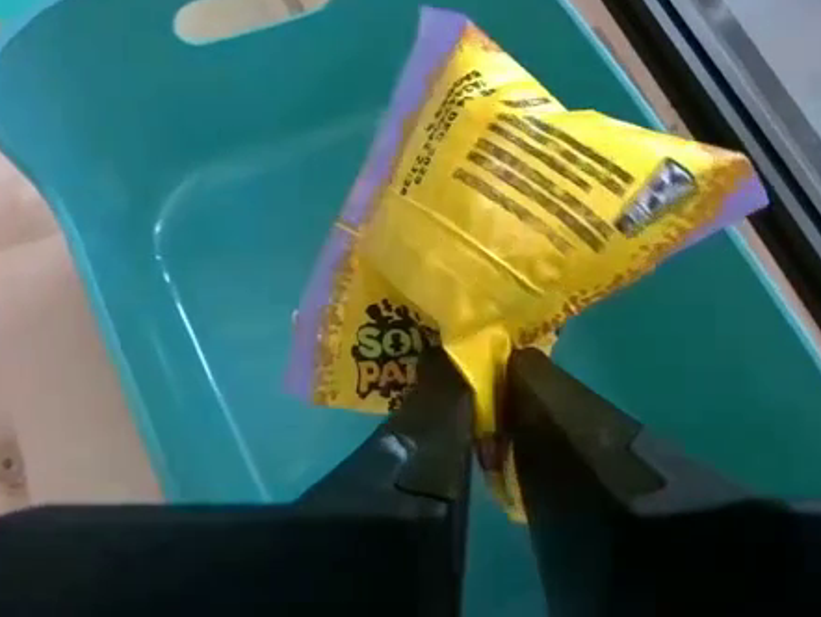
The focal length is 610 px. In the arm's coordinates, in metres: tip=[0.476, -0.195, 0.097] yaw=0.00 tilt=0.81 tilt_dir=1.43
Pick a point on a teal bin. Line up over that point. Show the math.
Teal bin: at (225, 264)
Spot straight below the gripper: (502, 382)
Offset right in the image ≈ -0.071 m
Offset up in the image ≈ 0.060 m
Image right, in the arm's axes = (cos(yaw), sin(yaw)) = (cos(0.00), sin(0.00)) = (1.000, 0.000)
Image up, in the arm's axes = (-sin(yaw), cos(yaw)) = (0.000, 1.000)
Move = offset right * image right + offset up * image up = -0.071 * (1.000, 0.000) + 0.060 * (0.000, 1.000) = (-0.071, 0.060) m
Target = tip + move = (0.476, -0.195) + (-0.071, 0.060) = (0.405, -0.135) m
Distance to move = sqrt((-0.071)^2 + 0.060^2) = 0.093 m
Lined up before the move (within 0.02 m)? 0.093 >= 0.02, so no
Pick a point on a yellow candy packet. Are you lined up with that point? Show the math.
Yellow candy packet: at (504, 227)
Spot straight below the gripper: (502, 382)
Offset right in the image ≈ -0.005 m
Offset up in the image ≈ 0.018 m
Image right, in the arm's axes = (cos(yaw), sin(yaw)) = (cos(0.00), sin(0.00)) = (1.000, 0.000)
Image up, in the arm's axes = (-sin(yaw), cos(yaw)) = (0.000, 1.000)
Move = offset right * image right + offset up * image up = -0.005 * (1.000, 0.000) + 0.018 * (0.000, 1.000) = (-0.005, 0.018) m
Target = tip + move = (0.476, -0.195) + (-0.005, 0.018) = (0.471, -0.177) m
Distance to move = sqrt((-0.005)^2 + 0.018^2) = 0.019 m
Lined up (within 0.02 m)? 0.019 < 0.02, so yes
